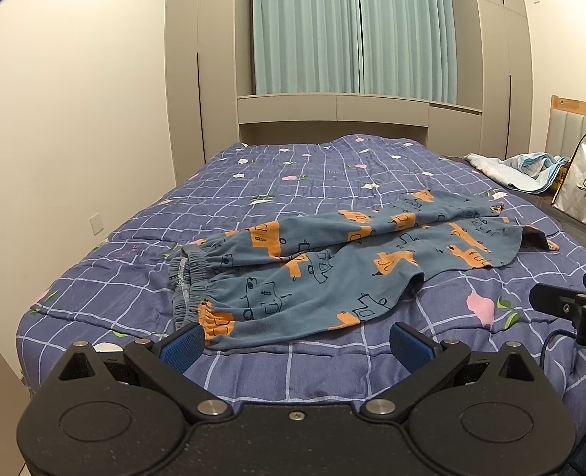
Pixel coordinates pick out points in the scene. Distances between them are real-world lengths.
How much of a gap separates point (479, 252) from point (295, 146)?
1.164 m

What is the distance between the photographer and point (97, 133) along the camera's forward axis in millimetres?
1171

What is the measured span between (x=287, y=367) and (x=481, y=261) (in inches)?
11.26

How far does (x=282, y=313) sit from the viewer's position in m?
0.262

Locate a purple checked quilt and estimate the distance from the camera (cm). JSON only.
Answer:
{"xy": [294, 175], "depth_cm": 81.5}

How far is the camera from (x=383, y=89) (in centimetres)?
209.1

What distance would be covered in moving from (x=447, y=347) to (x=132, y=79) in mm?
1964

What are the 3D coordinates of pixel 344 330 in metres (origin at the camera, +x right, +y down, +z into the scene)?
(0.048, 0.086, 0.255)

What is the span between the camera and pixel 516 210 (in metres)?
0.498

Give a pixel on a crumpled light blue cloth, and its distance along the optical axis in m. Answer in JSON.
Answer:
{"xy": [524, 170], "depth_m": 0.996}

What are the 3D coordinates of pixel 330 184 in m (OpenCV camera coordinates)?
(0.096, -0.138, 0.731)

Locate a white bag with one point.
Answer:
(581, 183)

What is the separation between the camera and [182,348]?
11.3 centimetres

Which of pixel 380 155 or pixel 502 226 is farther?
pixel 380 155

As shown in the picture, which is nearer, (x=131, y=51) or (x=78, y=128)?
(x=78, y=128)

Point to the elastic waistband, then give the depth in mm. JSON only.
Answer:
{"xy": [194, 283], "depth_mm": 321}

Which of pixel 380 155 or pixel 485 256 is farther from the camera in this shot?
pixel 380 155

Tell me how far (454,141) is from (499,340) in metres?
2.054

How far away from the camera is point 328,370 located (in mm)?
213

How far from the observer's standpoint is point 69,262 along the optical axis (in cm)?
102.6

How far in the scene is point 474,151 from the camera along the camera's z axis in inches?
71.20
